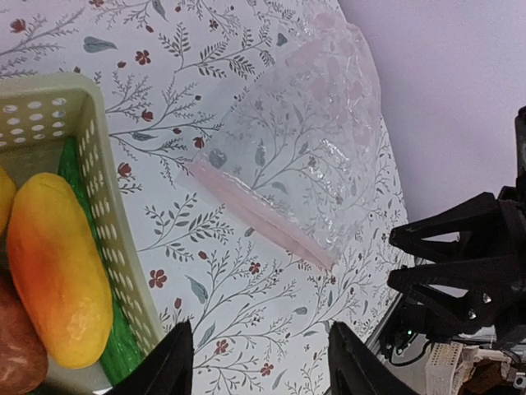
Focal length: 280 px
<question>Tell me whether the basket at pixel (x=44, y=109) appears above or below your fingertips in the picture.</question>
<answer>In the picture, the basket at pixel (x=44, y=109) is above the fingertips.</answer>
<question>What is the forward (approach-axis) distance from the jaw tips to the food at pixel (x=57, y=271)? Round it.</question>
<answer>Along the gripper's pointing direction, the food at pixel (x=57, y=271) lies ahead of the fingertips by 2 cm.</answer>
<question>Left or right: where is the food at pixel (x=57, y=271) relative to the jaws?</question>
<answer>To line up with the food at pixel (x=57, y=271), the gripper must shift left.</answer>
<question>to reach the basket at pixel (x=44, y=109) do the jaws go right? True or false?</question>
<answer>false</answer>
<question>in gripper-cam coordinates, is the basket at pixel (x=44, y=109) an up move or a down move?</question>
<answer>In my own camera frame, to point at the basket at pixel (x=44, y=109) I have to go up.</answer>
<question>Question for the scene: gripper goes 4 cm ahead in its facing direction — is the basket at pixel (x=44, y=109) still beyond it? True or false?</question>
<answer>true</answer>
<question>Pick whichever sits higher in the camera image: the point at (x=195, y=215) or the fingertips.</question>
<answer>In the camera image, the point at (x=195, y=215) appears higher than the fingertips.</answer>
